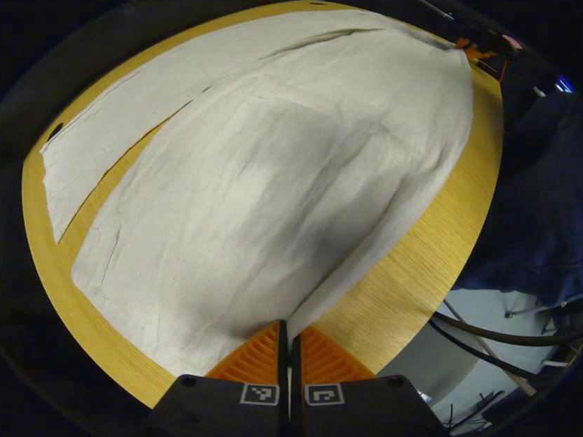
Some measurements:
In camera coordinates, the trousers at column 263, row 180 have a depth of 16 centimetres.
By my estimate, point column 429, row 163 is 17 centimetres from the camera.
In the comparison between the table at column 403, row 286 and point column 143, row 90, the closer to the camera is the table at column 403, row 286.
The estimated depth of point column 368, row 126 from the camera is 18 centimetres.
